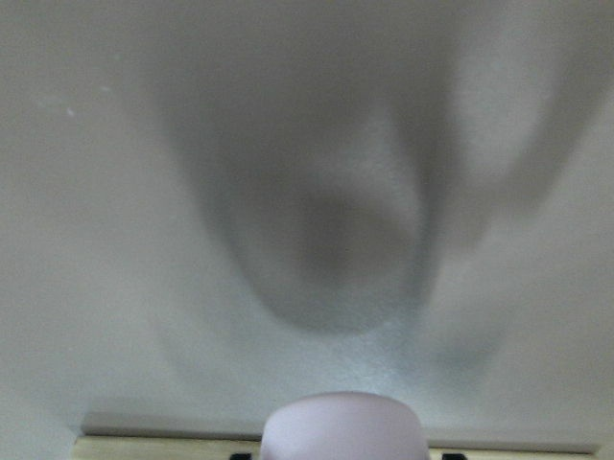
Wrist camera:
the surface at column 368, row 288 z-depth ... 16 centimeters
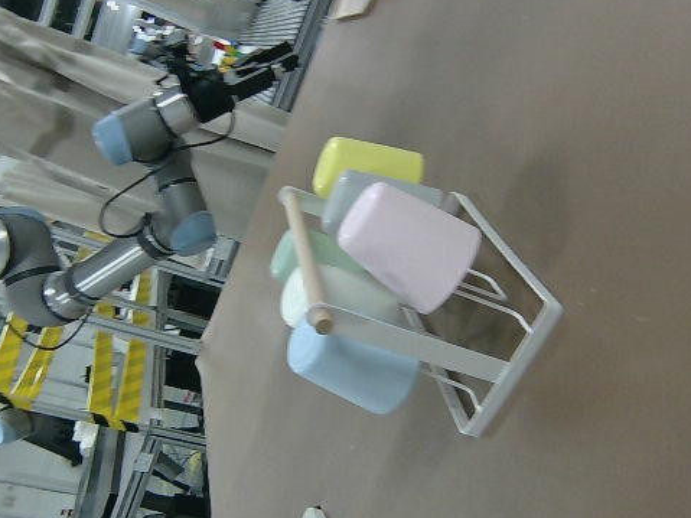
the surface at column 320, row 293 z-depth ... 48 centimeters
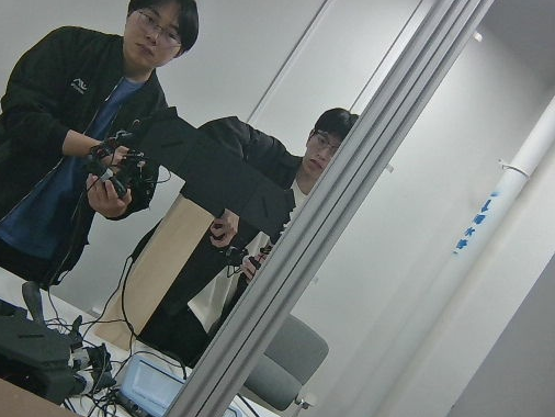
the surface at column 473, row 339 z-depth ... 237 centimeters
